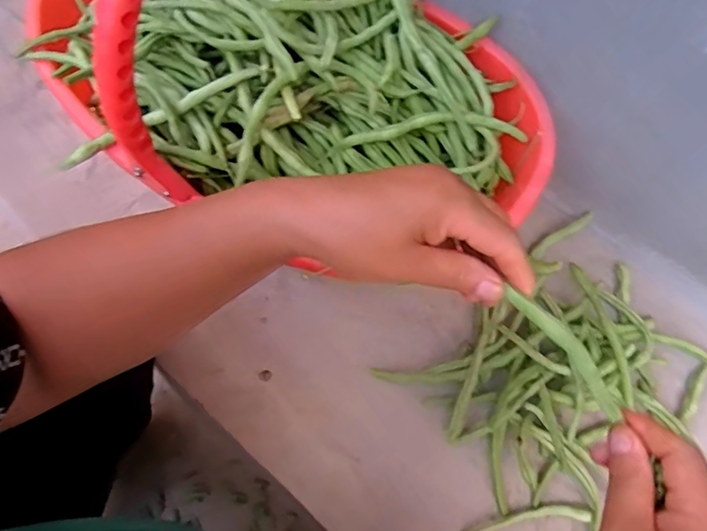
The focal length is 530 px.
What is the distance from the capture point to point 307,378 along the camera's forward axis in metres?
0.533

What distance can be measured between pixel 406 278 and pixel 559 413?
30.7 centimetres

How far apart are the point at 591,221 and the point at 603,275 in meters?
0.064

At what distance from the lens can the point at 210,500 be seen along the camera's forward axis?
0.745m

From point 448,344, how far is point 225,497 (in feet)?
1.370

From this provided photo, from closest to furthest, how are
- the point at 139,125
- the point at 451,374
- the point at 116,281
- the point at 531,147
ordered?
the point at 116,281 → the point at 139,125 → the point at 531,147 → the point at 451,374

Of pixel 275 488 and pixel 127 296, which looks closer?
pixel 127 296

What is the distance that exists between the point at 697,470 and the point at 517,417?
26.1 cm

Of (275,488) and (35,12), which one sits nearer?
(35,12)

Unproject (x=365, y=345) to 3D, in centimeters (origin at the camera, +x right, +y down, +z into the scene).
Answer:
(1.3, 8.2, 54.3)

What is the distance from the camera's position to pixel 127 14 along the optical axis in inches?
12.41

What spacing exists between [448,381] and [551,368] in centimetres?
9.7

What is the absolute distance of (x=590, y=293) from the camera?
543 mm

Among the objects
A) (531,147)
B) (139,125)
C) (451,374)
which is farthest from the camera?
(451,374)

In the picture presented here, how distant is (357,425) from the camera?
0.516 m

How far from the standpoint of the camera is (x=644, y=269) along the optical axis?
23.11 inches

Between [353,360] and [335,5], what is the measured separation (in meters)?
0.329

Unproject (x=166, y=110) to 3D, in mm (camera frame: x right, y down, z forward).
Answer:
(-160, -132, 451)

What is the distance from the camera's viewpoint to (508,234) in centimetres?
26.3

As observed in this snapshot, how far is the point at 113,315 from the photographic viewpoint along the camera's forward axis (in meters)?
0.293

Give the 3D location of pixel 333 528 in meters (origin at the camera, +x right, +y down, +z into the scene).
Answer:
(-0.018, 0.244, 0.490)

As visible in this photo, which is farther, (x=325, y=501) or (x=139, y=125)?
(x=325, y=501)

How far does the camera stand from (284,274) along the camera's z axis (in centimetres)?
57.3
